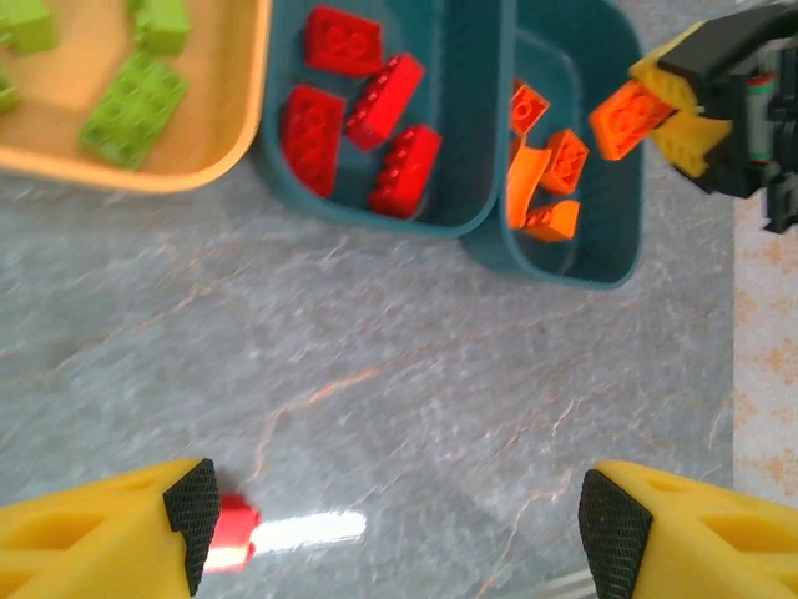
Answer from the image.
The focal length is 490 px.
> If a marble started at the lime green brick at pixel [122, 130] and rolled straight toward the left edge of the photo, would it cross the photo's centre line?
No
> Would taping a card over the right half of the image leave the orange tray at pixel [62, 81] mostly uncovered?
Yes
